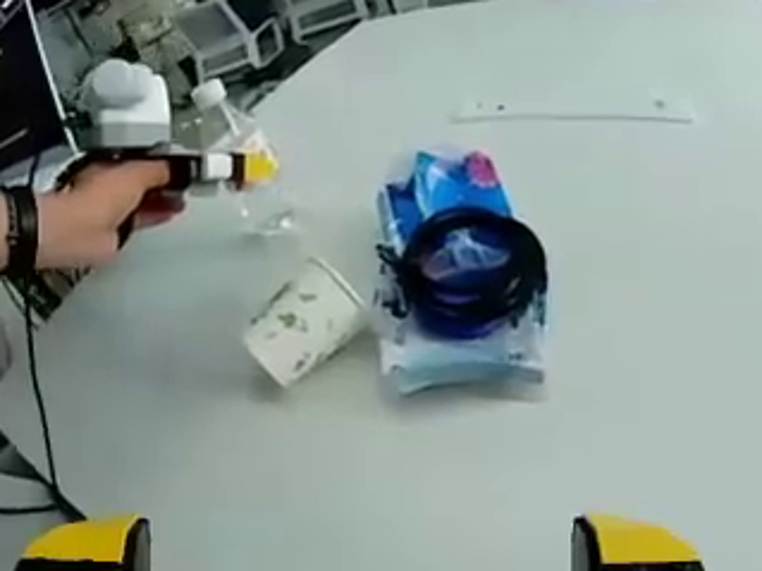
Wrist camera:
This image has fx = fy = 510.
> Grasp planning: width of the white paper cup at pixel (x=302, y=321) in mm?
59 millimeters or so.
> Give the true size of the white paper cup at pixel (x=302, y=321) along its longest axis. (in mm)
About 84 millimeters, I think.
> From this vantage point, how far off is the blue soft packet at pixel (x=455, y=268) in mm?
That's 346 millimeters.
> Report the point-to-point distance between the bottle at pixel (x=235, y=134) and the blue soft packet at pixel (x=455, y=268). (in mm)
Best guess: 254 millimeters.
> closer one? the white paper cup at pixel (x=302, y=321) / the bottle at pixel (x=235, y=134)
I'd say the white paper cup.
